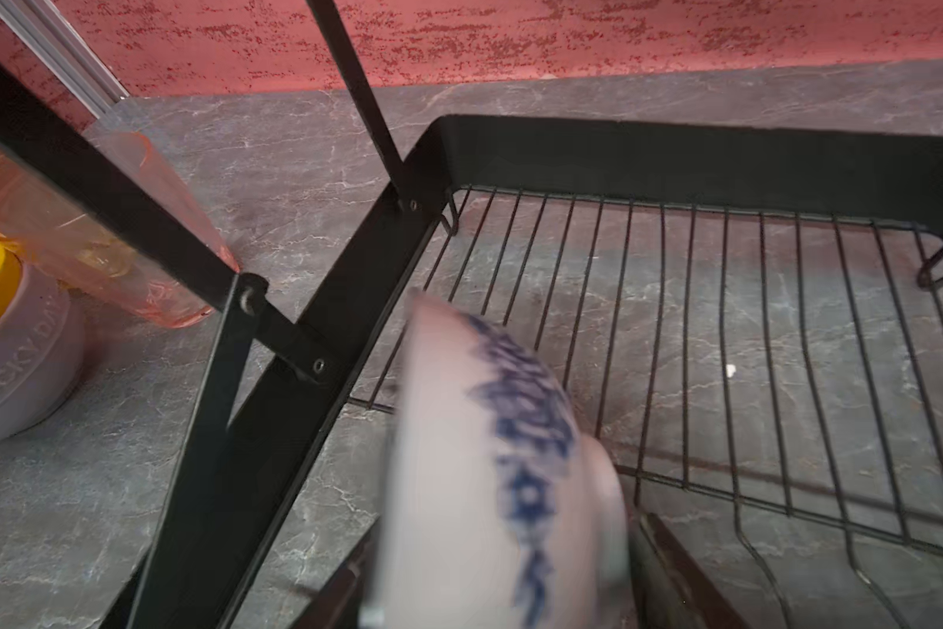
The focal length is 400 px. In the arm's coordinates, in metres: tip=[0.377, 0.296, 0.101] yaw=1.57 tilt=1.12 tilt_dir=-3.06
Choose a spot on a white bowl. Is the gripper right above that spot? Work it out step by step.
White bowl: pixel (502, 536)
Where the gripper would land: (541, 574)
Error right in the picture ≈ 0.007 m (measured in the arm's xy plane; from this camera angle, the point appears left of the landing spot)
Error up in the picture ≈ -0.007 m (measured in the arm's xy plane; from this camera angle, the point appears above the landing spot)
Picture right, in the arm's axes = (cos(yaw), sin(yaw)) = (cos(1.57), sin(1.57)) = (0.001, 1.000)
Picture up, in the arm's axes = (-sin(yaw), cos(yaw)) = (-1.000, 0.001)
Move = error right × picture right + error up × picture up = 0.007 × (0.001, 1.000) + (-0.007) × (-1.000, 0.001) = (0.007, 0.007) m
New position = tip + move = (0.377, 0.296) + (0.007, 0.007) = (0.384, 0.303) m
Distance to move = √(0.007² + 0.007²) = 0.010 m
Lined up (within 0.02 m)? 0.010 < 0.02, so yes
